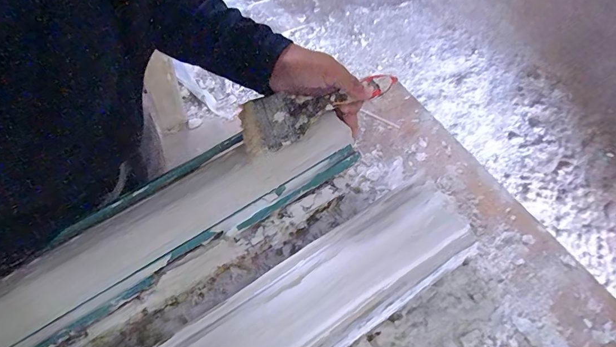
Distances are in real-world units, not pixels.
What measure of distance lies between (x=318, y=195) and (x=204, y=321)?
180 millimetres

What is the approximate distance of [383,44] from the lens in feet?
5.881

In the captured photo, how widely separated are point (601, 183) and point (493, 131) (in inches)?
16.07

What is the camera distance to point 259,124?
0.391 m

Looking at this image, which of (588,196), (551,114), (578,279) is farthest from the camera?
(551,114)

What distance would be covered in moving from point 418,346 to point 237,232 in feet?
0.729

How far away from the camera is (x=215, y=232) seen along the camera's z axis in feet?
1.226

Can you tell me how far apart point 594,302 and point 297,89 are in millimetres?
403

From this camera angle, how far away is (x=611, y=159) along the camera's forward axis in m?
1.585

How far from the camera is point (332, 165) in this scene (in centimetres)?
41.9

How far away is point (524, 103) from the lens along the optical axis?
163.3cm

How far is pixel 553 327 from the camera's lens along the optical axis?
418 millimetres

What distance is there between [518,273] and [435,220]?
0.128m

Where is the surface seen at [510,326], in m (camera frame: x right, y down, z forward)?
(0.216, 0.165, 0.414)

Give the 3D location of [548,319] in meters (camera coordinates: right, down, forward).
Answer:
(0.259, 0.159, 0.421)

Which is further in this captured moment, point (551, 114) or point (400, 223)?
point (551, 114)

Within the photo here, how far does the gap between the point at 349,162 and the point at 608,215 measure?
142.4cm

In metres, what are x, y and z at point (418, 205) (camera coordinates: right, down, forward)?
(0.118, 0.035, 0.412)

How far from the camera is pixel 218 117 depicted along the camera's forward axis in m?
1.496

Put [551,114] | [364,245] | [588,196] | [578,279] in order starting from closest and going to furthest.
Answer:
[364,245] → [578,279] → [588,196] → [551,114]

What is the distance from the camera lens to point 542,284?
0.439m

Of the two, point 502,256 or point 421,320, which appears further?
point 502,256

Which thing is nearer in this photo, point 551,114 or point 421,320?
point 421,320
